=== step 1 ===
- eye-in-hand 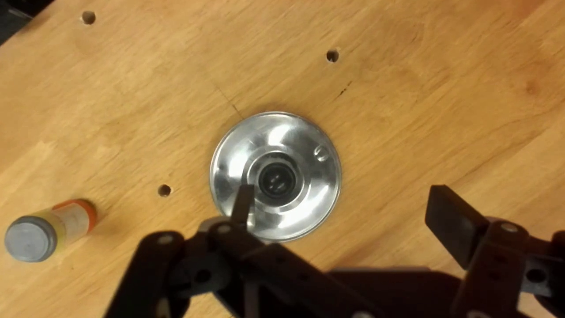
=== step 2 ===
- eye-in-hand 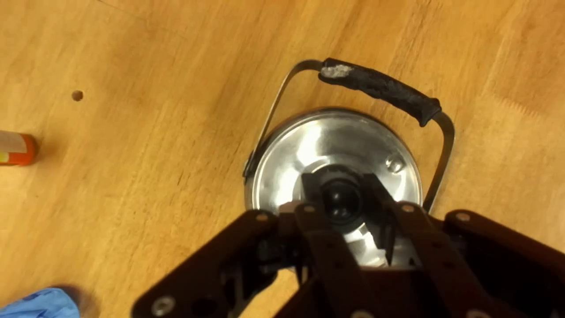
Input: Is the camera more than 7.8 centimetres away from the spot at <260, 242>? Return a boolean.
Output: True
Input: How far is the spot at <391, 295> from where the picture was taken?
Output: 8.6 centimetres.
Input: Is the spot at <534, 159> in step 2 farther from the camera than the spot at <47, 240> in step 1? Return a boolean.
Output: True
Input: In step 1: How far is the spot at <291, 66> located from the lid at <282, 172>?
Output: 7.8 centimetres.
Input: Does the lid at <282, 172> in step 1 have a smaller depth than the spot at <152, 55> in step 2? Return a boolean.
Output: True
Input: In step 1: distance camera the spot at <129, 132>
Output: 23.8 centimetres.
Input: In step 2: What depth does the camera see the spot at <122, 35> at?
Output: 26.9 centimetres.
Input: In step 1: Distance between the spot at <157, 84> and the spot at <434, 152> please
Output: 21.1 centimetres.
